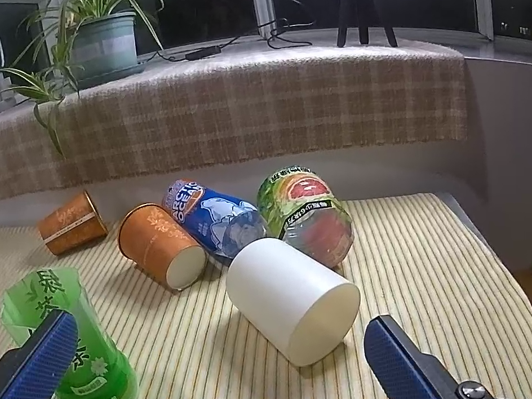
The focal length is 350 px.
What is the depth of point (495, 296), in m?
0.247
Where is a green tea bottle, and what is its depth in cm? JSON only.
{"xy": [97, 388], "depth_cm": 20.1}
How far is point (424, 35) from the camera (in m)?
0.998
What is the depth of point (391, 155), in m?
0.449
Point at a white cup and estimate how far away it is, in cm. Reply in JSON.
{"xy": [298, 304], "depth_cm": 22.1}
